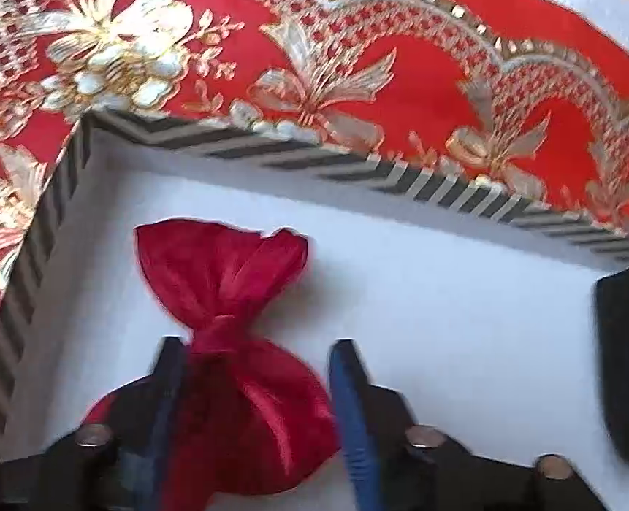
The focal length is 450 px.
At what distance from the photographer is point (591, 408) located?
0.623ft

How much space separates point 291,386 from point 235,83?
14.6 cm

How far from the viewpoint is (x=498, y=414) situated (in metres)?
0.174

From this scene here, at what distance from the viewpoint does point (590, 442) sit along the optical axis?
0.600ft

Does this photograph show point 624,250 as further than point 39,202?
Yes

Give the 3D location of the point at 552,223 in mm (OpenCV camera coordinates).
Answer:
(111, -14, 188)

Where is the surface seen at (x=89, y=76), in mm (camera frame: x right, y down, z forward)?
(-106, -87, 185)

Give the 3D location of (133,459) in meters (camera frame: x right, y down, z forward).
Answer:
(-0.032, 0.038, 0.072)

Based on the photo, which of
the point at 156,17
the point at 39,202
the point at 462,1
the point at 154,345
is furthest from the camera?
the point at 462,1

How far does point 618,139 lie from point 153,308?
31.1 centimetres

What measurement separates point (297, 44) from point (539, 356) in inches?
7.52

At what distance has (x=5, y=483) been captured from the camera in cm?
6.2

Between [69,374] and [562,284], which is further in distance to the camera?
[562,284]

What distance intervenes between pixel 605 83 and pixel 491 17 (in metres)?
0.102

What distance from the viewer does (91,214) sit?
0.491 feet

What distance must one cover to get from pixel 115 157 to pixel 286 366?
100 millimetres

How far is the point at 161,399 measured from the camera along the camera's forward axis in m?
0.088

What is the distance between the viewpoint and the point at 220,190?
17.6 cm

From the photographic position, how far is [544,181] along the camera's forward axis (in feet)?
0.790

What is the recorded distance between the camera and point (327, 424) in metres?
0.127

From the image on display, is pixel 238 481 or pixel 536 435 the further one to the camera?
pixel 536 435

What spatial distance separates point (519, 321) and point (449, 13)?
0.574 ft

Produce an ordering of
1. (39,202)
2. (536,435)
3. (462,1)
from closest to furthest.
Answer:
1. (39,202)
2. (536,435)
3. (462,1)
